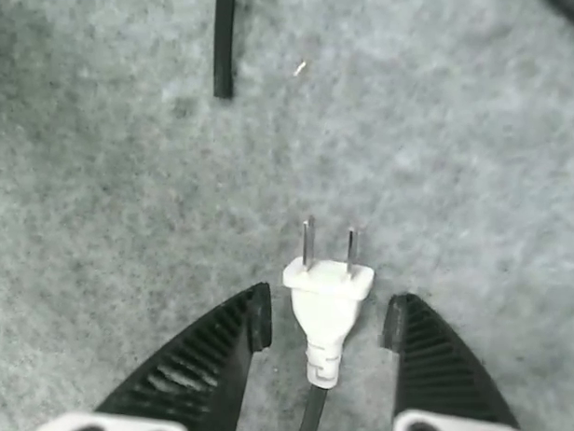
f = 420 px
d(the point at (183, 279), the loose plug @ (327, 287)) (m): 0.051
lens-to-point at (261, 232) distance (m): 0.131
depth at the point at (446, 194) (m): 0.112
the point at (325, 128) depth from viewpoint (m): 0.117
